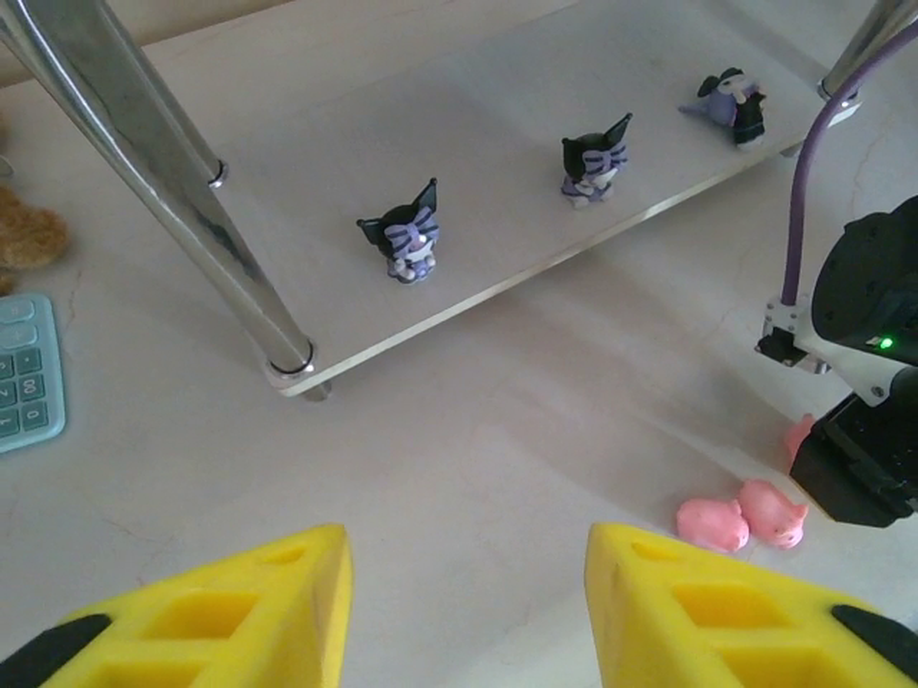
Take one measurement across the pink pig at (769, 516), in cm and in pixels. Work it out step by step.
True size ≈ 3.3 cm
Opposite edges: (757, 537), (783, 494)
Size in the image = √((783 - 757)² + (537 - 494)²) = 50 px
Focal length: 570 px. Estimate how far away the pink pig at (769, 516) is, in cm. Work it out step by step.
Depth = focal length × true size / size in the image = 570 × 3.3 / 50 = 37.6 cm
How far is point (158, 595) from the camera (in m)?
0.069
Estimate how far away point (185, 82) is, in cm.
51.8
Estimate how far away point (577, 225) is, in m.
0.389
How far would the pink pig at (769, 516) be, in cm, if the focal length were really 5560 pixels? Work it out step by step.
Depth = focal length × true size / size in the image = 5560 × 3.3 / 50 = 367.0 cm
